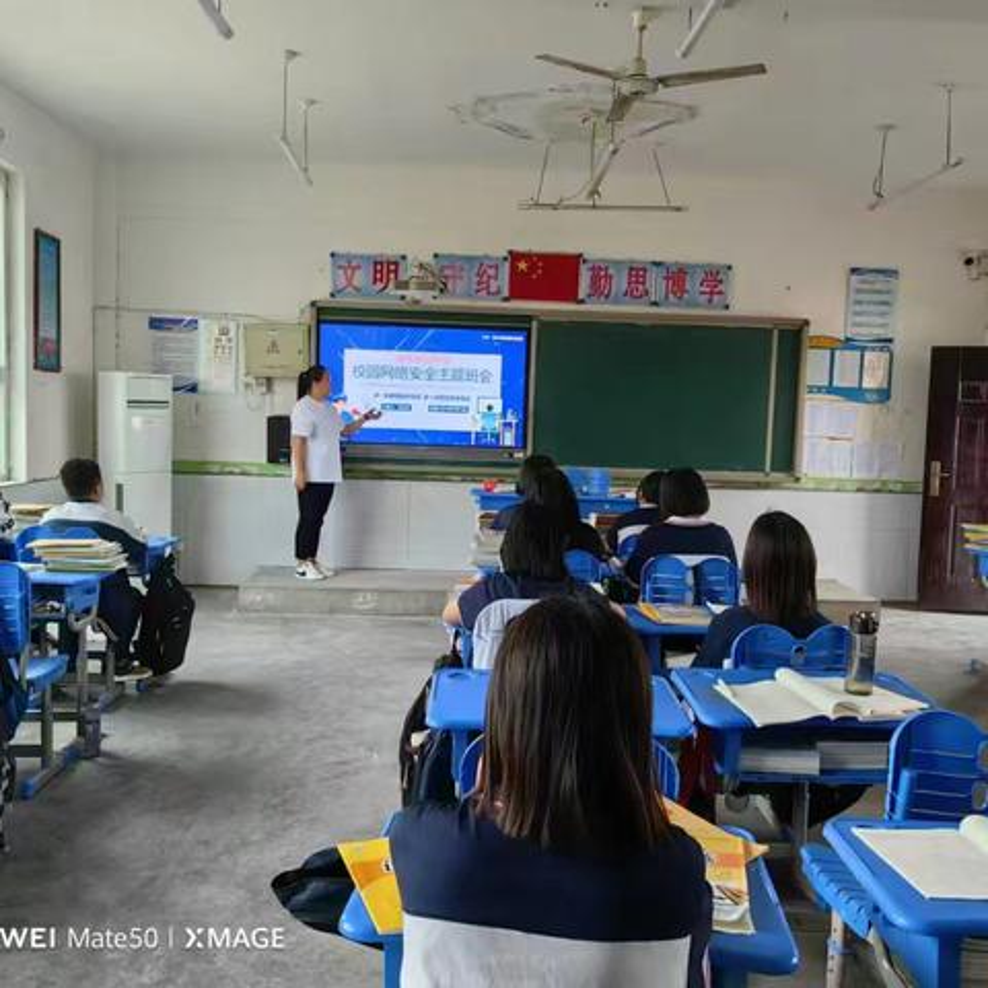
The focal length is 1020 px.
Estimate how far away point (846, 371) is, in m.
7.789
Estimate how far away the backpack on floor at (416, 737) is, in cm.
195.0
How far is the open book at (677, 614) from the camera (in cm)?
354.7
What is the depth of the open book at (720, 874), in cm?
152.8
